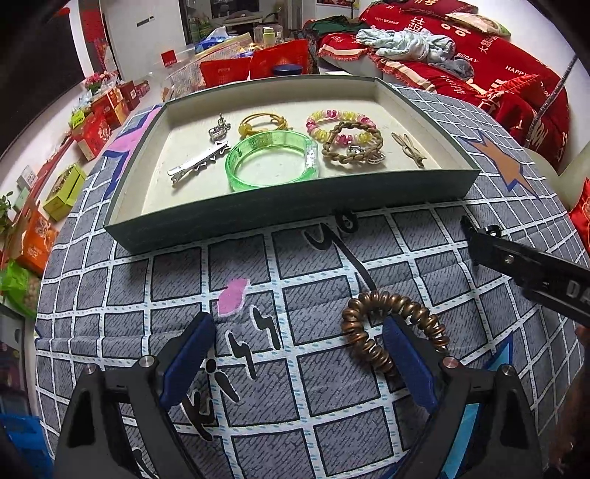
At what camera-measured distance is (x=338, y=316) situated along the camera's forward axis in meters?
0.12

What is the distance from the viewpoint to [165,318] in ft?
0.38

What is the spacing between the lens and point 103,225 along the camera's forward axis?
0.11 metres

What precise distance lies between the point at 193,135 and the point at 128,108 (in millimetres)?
2681

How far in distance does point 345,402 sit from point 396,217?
0.413 ft

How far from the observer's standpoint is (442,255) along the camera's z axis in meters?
0.14

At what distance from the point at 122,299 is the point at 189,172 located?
0.395 feet

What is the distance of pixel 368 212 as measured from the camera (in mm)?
154

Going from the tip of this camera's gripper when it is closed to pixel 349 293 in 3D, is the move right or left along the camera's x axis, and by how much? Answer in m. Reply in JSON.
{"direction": "right", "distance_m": 0.029}

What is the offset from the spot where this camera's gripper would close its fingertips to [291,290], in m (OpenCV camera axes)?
(-0.003, -0.013, -0.004)

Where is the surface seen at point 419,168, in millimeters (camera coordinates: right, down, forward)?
(112, -78, 178)

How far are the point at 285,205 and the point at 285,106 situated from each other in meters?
0.18

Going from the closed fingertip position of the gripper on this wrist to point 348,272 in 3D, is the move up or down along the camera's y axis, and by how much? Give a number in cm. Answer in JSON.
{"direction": "up", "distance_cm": 2.3}

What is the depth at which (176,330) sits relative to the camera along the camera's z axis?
113mm

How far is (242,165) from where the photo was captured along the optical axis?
17.5 cm

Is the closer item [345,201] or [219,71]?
[345,201]

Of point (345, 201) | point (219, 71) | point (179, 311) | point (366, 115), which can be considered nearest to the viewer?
point (179, 311)

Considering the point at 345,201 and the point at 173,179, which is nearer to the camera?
the point at 345,201

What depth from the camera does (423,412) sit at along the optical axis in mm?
88

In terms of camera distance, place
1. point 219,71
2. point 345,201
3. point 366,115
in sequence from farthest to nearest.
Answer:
1. point 219,71
2. point 366,115
3. point 345,201

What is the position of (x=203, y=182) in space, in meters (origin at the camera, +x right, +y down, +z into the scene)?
(-0.077, -0.057, 0.169)

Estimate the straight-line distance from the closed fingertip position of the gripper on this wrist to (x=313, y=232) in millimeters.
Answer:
51

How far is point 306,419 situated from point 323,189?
0.411ft

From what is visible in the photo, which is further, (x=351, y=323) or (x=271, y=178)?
(x=271, y=178)

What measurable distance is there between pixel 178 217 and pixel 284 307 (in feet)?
0.26

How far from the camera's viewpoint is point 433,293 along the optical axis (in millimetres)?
123

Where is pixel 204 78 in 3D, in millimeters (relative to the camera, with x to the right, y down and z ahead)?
(-282, -525, 496)
